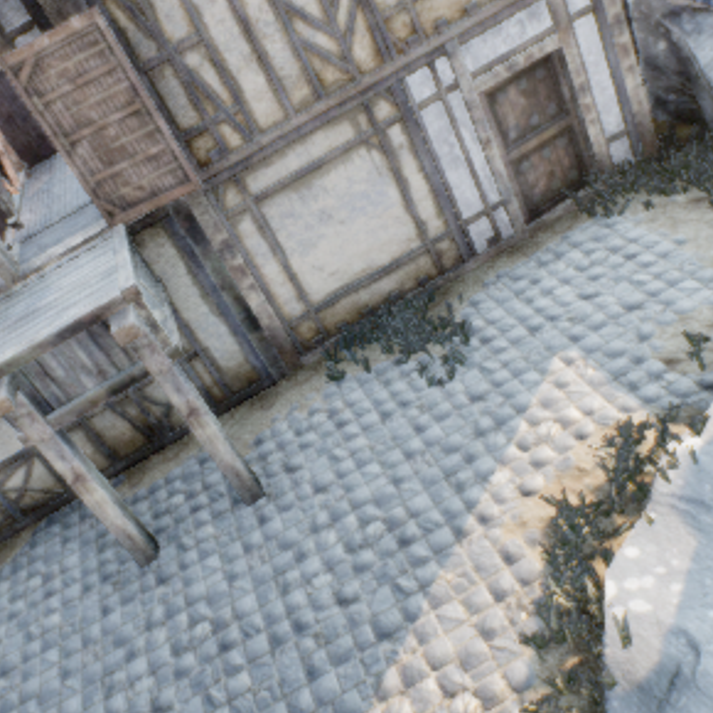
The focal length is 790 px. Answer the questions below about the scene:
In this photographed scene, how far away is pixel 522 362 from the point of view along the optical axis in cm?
910

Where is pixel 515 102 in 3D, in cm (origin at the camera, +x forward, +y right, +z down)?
(991, 197, -326)

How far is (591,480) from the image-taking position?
7.60 metres

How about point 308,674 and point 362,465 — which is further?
point 362,465

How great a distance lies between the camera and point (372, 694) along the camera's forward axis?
690 centimetres

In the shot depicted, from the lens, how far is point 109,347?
7693mm

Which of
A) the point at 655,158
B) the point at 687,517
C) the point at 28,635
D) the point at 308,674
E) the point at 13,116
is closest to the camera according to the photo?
the point at 687,517

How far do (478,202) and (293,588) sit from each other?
539 cm

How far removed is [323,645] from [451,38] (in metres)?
6.72

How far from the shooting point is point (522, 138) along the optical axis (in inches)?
401

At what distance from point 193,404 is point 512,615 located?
3.64 metres

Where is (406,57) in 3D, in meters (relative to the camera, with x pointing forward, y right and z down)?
(9.04, 0.57, -3.54)

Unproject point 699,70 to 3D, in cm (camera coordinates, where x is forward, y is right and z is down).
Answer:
(1029, 439, -375)

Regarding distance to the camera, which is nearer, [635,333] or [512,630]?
[512,630]

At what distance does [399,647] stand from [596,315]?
4.30 metres

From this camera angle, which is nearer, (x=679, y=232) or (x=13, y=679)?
(x=13, y=679)

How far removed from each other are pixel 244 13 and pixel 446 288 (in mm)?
4481

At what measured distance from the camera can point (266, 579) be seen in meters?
8.25

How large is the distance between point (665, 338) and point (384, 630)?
13.5ft

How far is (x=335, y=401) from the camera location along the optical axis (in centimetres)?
988

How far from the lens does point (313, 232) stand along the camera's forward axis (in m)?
9.80

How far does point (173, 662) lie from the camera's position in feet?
26.0

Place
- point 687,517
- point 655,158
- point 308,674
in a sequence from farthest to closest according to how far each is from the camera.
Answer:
1. point 655,158
2. point 308,674
3. point 687,517
